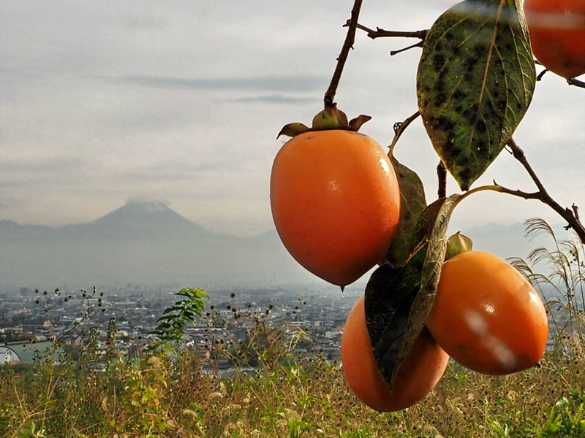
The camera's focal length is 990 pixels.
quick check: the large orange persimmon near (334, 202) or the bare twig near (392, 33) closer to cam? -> large orange persimmon
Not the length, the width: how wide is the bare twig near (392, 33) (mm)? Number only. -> 4
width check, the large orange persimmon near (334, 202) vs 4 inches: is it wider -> no
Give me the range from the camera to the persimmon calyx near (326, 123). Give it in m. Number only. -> 0.571
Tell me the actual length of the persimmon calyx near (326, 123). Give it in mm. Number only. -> 53
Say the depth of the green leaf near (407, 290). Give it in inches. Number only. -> 21.0
